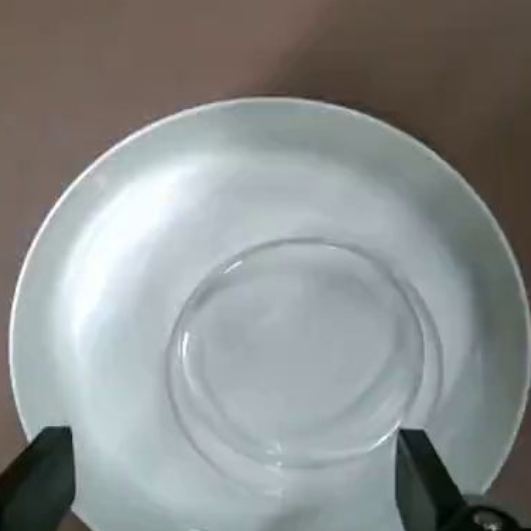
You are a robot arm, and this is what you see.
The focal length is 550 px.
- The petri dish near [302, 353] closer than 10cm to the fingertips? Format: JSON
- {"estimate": true}
